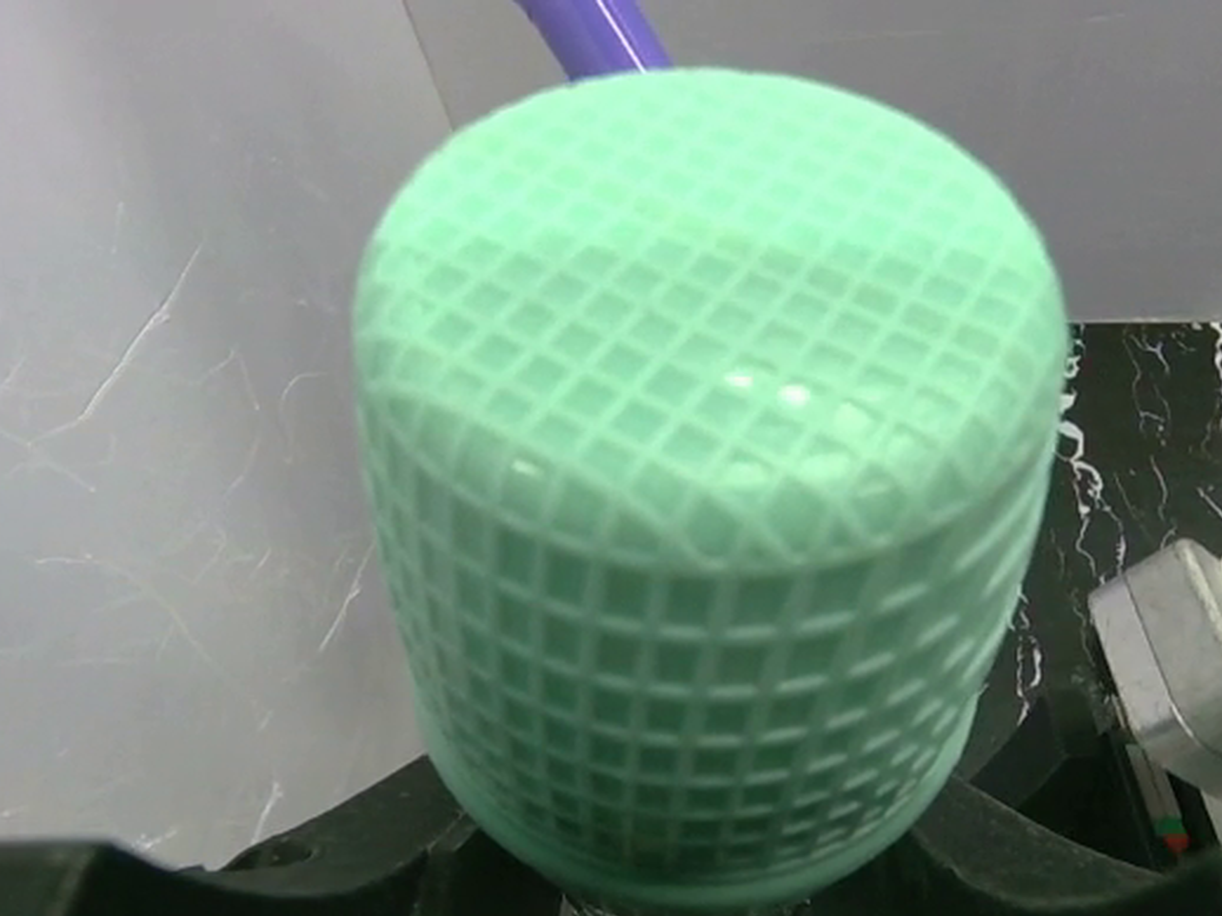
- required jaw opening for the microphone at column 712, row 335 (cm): 4.5
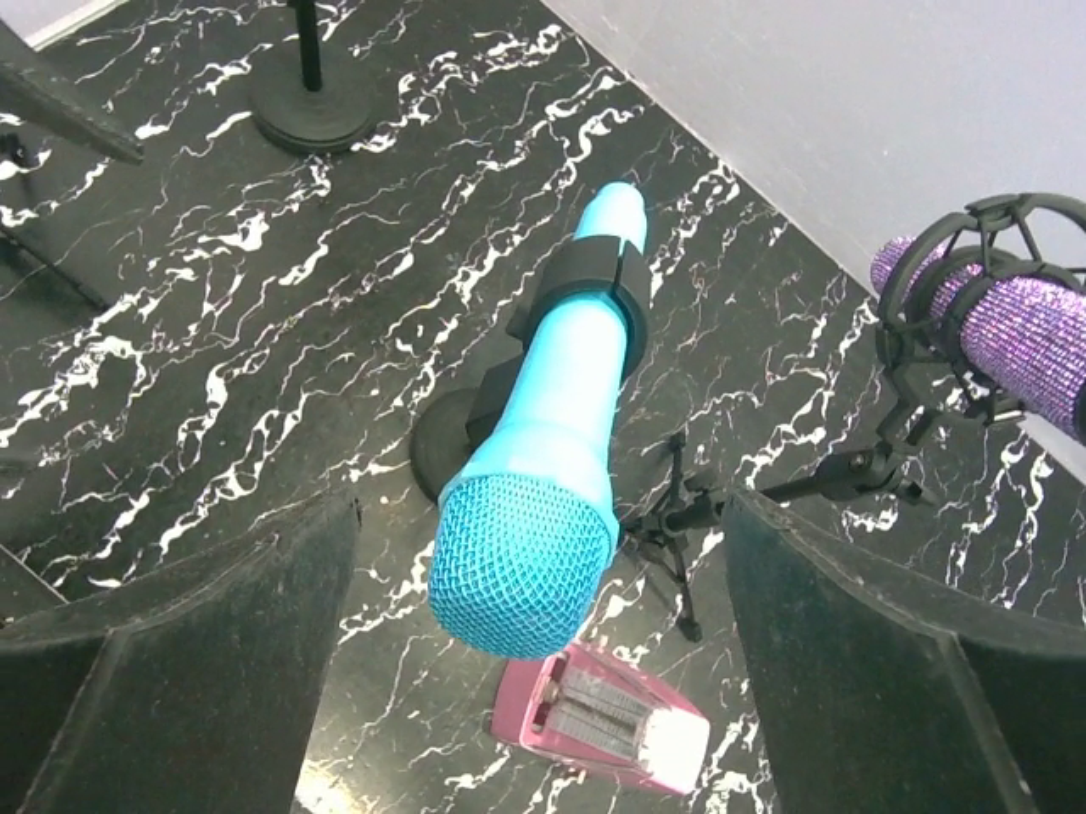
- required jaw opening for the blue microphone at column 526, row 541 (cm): 3.9
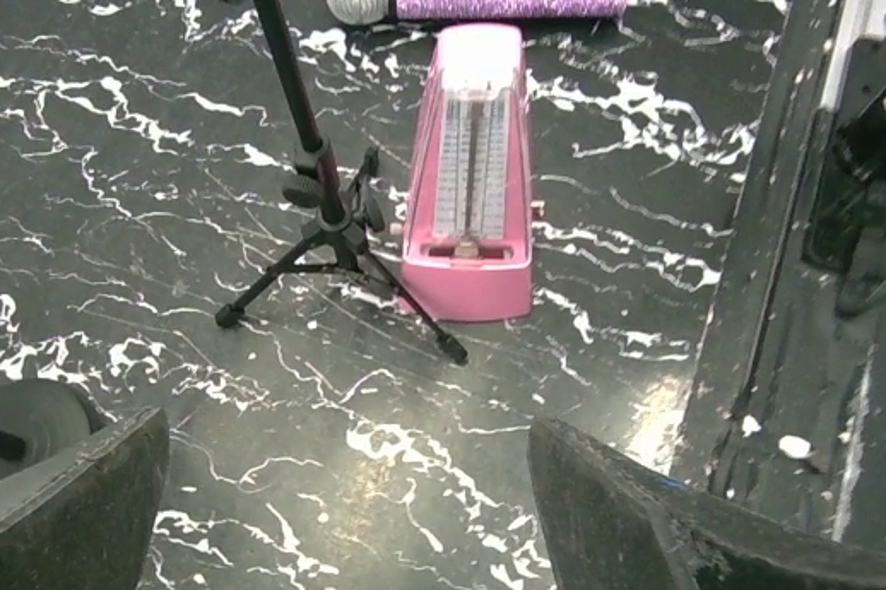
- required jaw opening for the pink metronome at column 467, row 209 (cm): 6.3
